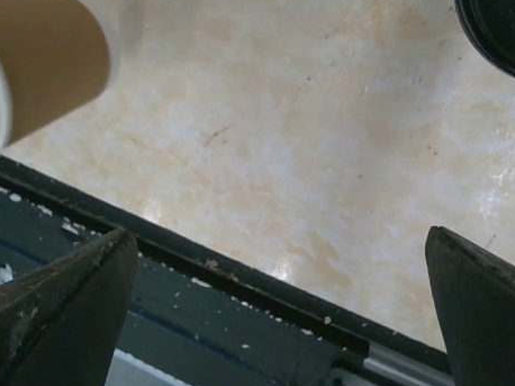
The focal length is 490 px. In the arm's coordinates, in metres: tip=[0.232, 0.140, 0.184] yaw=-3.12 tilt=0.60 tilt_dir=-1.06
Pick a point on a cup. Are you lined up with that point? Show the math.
Cup: pixel (0, 59)
Going straight down, the gripper lands at: (370, 113)
Gap right in the picture ~ -0.139 m
Gap up in the picture ~ 0.044 m
Picture right, in the arm's axes = (cos(yaw), sin(yaw)) = (cos(-3.12), sin(-3.12)) = (-1.000, -0.022)
Picture up, in the arm's axes = (-sin(yaw), cos(yaw)) = (0.022, -1.000)
Move = gap right * picture right + gap up * picture up = -0.139 * (-1.000, -0.022) + 0.044 * (0.022, -1.000) = (0.140, -0.041) m
New position = tip + move = (0.232, 0.140) + (0.140, -0.041) = (0.372, 0.099) m
Length of the move = sqrt(0.140**2 + (-0.041)**2) = 0.146 m
Lined up (within 0.02 m)? 0.146 >= 0.02, so no
